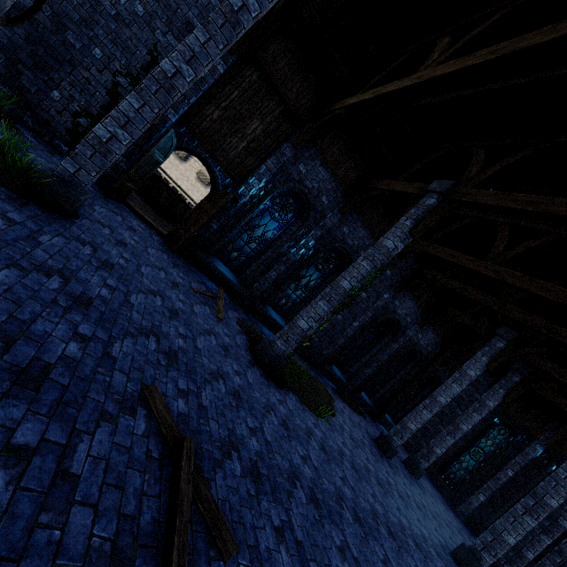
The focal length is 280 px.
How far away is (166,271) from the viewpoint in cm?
738

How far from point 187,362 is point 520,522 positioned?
427 inches

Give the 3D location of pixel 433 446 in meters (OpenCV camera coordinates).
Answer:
(7.06, 7.68, 13.32)

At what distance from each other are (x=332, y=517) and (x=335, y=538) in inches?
15.3

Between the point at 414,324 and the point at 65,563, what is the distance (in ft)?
50.4

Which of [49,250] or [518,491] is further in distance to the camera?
[518,491]

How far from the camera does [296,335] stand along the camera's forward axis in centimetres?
773

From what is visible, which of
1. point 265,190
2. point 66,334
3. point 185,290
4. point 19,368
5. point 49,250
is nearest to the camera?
point 19,368

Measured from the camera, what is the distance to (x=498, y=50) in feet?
13.8

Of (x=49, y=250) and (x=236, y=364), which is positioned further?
(x=236, y=364)

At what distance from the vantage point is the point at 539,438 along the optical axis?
48.4 feet

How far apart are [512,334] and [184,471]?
1335 cm

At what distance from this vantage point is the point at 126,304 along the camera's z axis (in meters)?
4.61

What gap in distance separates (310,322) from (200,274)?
4506 mm

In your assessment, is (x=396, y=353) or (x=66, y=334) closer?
(x=66, y=334)

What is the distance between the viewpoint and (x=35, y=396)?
2.40m

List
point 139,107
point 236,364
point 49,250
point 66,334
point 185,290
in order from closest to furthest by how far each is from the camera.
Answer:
point 66,334, point 49,250, point 139,107, point 236,364, point 185,290

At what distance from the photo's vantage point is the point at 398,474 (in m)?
11.1

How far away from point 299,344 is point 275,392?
144 cm

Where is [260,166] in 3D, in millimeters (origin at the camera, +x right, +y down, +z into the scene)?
(-785, -3924, 9477)

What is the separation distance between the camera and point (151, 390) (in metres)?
3.53

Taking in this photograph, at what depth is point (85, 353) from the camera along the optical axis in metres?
3.17

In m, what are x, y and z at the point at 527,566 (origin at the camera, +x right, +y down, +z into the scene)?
(10.89, 12.63, 12.65)
